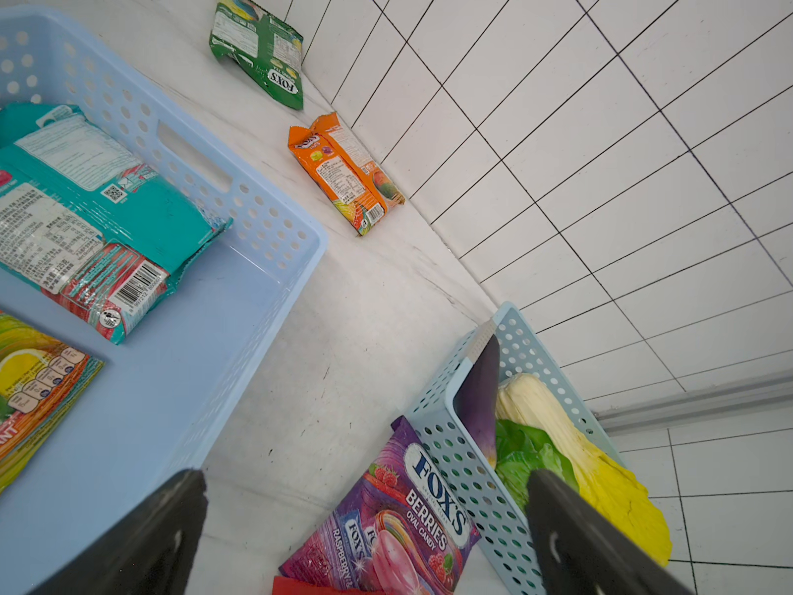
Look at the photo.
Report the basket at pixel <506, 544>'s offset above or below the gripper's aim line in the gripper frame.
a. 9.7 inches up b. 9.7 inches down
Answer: b
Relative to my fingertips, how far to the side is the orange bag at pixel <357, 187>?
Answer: 0.6 inches left
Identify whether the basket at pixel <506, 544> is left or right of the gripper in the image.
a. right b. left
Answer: a
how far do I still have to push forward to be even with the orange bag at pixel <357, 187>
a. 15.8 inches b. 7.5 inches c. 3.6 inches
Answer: a
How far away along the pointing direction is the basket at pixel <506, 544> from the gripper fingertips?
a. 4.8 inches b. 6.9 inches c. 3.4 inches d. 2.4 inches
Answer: a
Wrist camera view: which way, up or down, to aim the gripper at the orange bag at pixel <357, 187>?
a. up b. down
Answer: a
